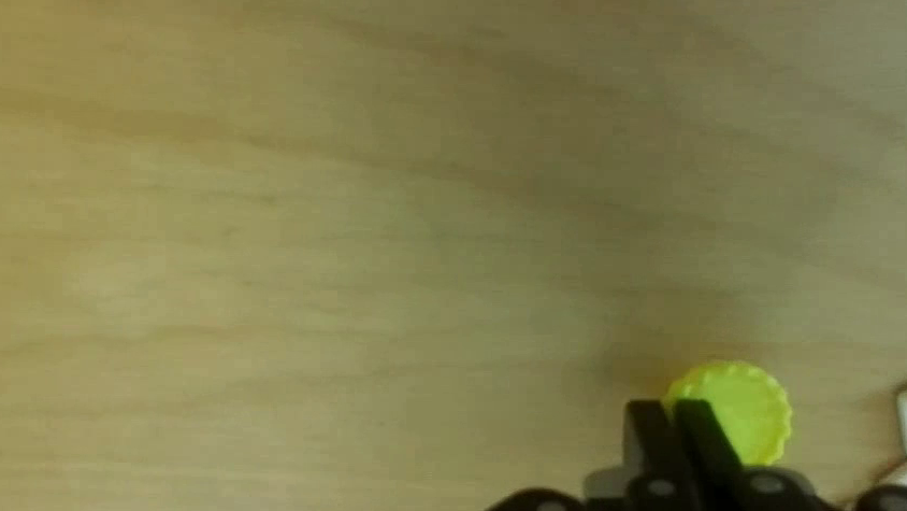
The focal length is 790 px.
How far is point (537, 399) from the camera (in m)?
0.179
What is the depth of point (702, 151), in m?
0.157
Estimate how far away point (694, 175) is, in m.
0.159
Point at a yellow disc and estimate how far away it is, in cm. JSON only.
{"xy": [748, 397], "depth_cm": 17.3}
